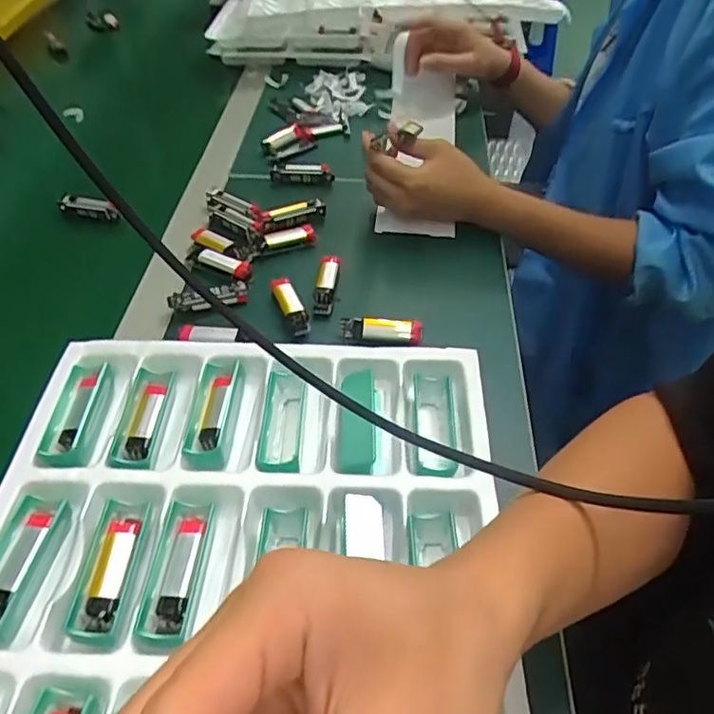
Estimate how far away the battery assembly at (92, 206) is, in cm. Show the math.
Edges: (58, 203), (119, 213)
Actual size ~ 6.4 cm
Size in the image = sqrt((119 - 58)**2 + (213 - 203)**2) = 62 px
Focal length ~ 600 px
Distance = focal length * actual size / size in the image = 600 * 6.4 / 62 = 61.9 cm
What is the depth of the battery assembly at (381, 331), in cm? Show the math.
Edges: (341, 328), (422, 332)
Actual size ~ 6.7 cm
Size in the image = sqrt((422 - 341)**2 + (332 - 328)**2) = 81 px
Distance = focal length * actual size / size in the image = 600 * 6.7 / 81 = 49.6 cm
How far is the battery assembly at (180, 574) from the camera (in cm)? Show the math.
Edges: (194, 515), (165, 634)
Actual size ~ 7.2 cm
Size in the image = sqrt((194 - 165)**2 + (634 - 515)**2) = 122 px
Distance = focal length * actual size / size in the image = 600 * 7.2 / 122 = 35.4 cm
